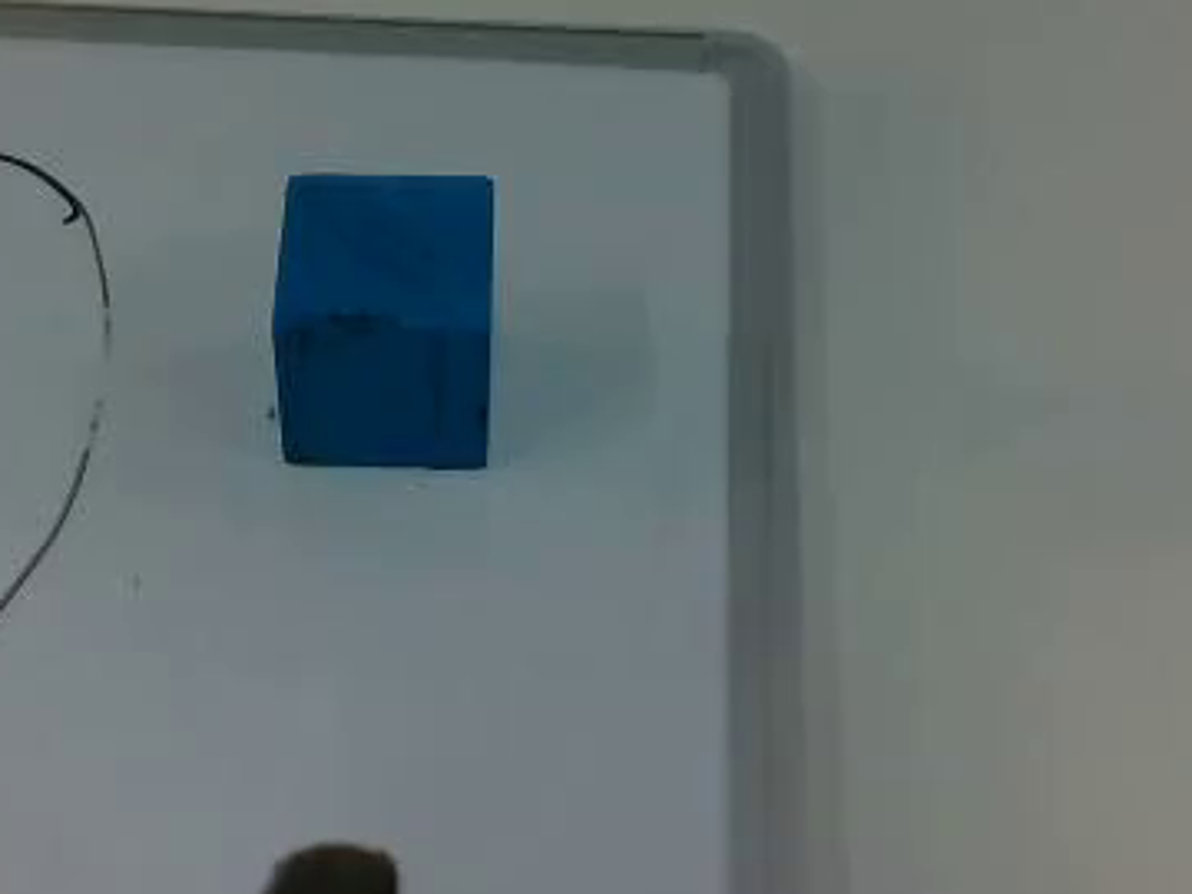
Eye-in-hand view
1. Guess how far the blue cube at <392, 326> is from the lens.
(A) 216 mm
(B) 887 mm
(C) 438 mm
C
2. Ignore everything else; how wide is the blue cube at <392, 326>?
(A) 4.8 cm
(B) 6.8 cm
A
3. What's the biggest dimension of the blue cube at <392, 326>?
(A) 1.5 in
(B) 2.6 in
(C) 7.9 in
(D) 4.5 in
B
